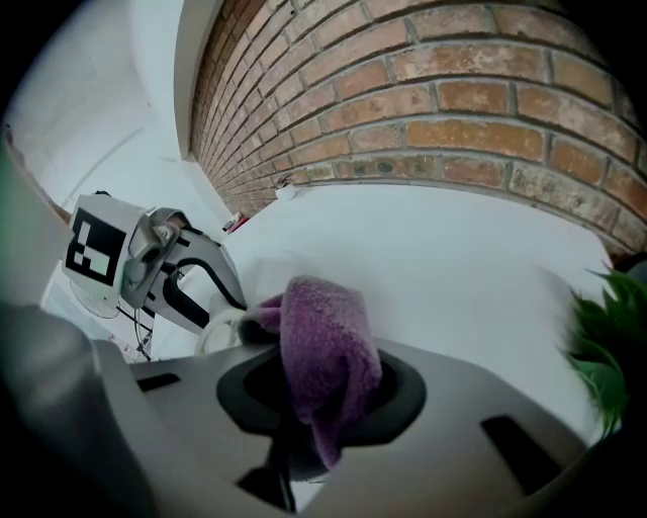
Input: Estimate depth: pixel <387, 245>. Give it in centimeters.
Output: 18 cm.
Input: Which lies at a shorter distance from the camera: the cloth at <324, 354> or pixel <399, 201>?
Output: The cloth at <324, 354>.
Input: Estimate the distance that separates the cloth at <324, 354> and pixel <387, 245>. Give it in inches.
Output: 6 in.
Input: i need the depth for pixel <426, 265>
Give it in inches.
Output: 6 in.
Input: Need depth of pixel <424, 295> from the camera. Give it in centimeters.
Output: 12 cm.
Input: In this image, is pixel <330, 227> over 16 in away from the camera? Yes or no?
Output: No.
